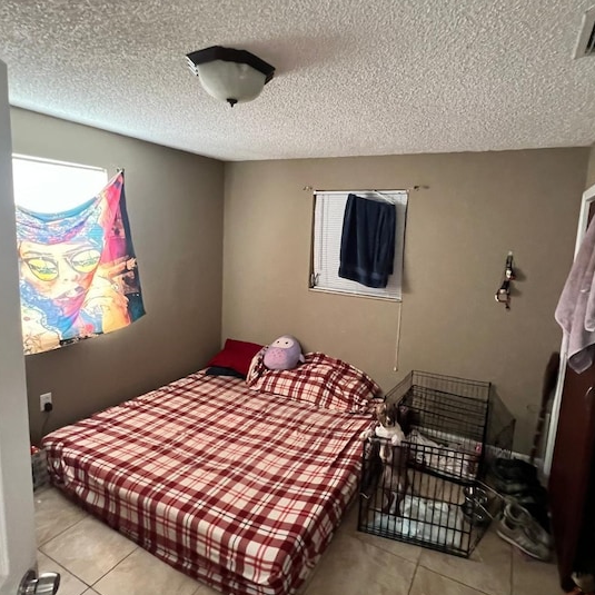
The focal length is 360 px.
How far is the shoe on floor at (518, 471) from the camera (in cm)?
239.1
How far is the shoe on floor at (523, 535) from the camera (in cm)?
199.8
